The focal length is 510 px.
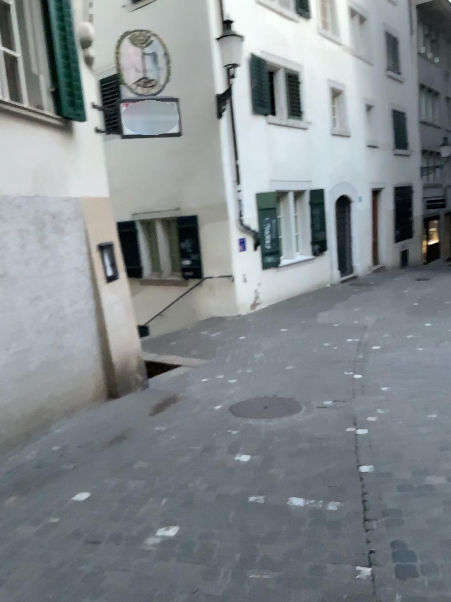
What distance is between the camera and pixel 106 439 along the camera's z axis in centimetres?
411

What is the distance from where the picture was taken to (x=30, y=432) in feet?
13.8

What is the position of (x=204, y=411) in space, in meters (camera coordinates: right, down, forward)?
(-0.19, 1.11, 4.79)

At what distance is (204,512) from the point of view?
2822 mm

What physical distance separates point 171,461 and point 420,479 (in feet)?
5.46

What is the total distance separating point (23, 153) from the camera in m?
4.28

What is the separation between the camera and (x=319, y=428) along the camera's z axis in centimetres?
420

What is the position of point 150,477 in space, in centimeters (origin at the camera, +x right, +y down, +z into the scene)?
(-49, 121, 334)

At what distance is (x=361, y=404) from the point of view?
472cm

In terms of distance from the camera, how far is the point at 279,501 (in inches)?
116

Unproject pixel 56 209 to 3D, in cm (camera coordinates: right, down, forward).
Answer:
(-160, -81, 481)

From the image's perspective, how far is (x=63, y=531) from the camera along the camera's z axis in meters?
2.67

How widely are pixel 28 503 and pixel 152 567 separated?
1.09 m

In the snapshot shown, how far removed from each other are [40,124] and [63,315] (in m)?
1.75

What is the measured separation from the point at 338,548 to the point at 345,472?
2.98 ft

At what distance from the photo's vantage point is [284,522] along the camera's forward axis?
270 centimetres
